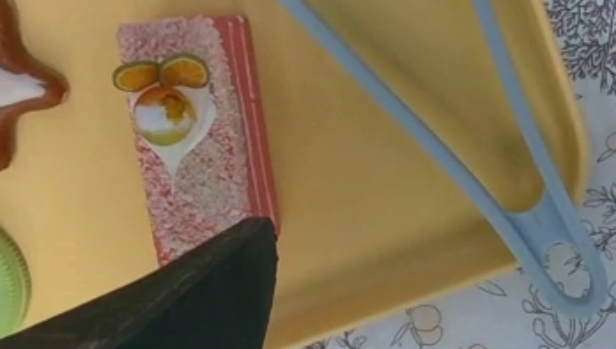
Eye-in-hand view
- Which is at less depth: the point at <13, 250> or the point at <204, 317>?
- the point at <204, 317>
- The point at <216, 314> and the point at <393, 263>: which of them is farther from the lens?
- the point at <393, 263>
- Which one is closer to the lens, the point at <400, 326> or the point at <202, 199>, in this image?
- the point at <202, 199>
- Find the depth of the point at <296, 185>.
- 23.7 cm
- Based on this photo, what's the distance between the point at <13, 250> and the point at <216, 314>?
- 14.9 cm
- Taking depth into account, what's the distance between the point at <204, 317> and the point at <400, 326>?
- 13.5 cm
